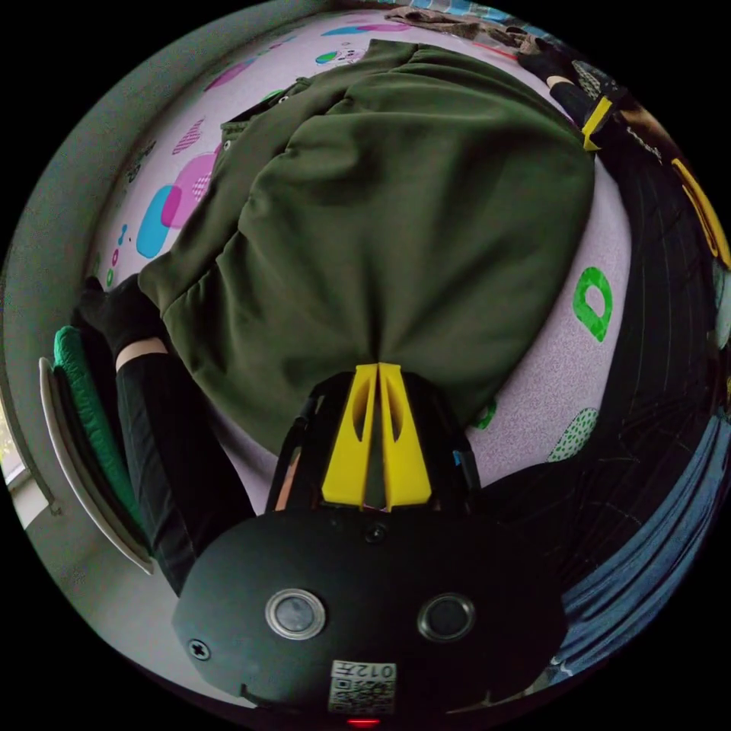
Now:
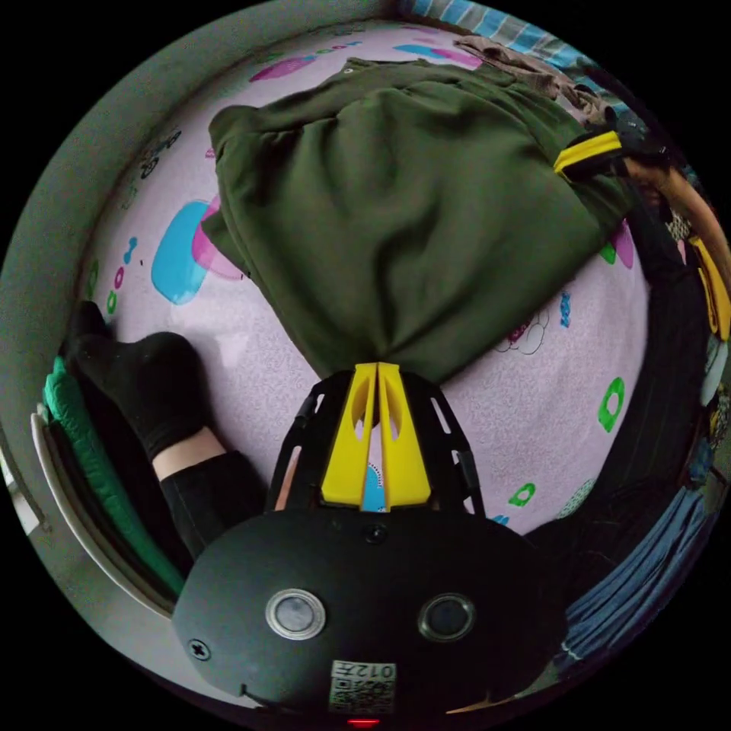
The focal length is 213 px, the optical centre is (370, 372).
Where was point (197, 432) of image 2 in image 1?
[146, 338]
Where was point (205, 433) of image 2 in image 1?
[152, 340]
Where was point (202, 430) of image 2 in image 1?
[151, 338]
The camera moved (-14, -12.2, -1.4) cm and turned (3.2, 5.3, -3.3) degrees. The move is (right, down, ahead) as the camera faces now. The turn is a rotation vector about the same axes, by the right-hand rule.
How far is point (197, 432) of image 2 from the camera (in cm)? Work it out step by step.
Same point in image 1: (146, 338)
Lens distortion: too large to triangulate
Estimated depth ≈ 18.3 cm
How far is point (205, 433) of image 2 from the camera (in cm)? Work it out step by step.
Same point in image 1: (152, 340)
Lens distortion: too large to triangulate
Estimated depth ≈ 19.2 cm
